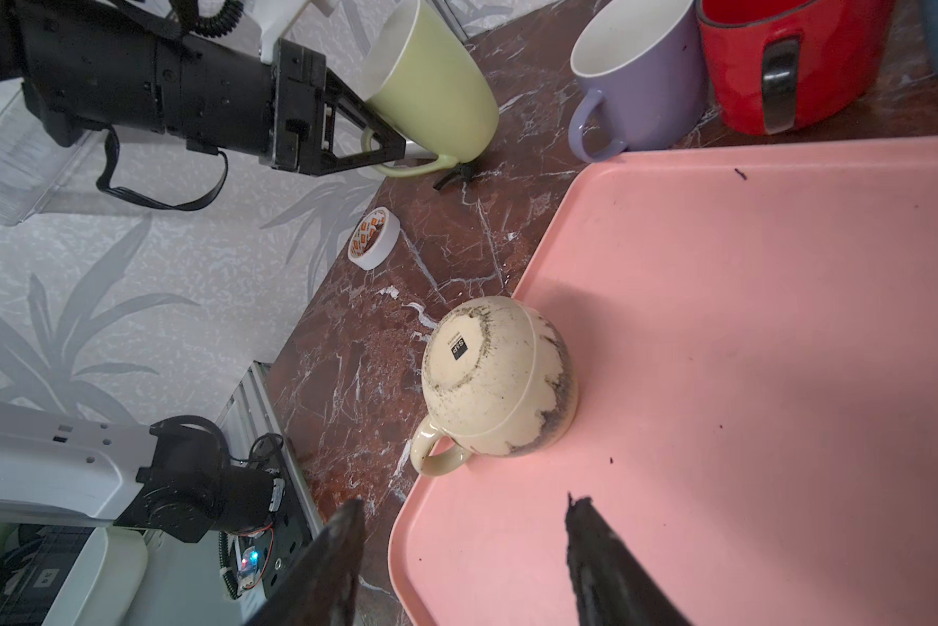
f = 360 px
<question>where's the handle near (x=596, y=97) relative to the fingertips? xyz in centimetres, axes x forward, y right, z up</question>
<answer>(17.7, 10.4, 20.2)</answer>
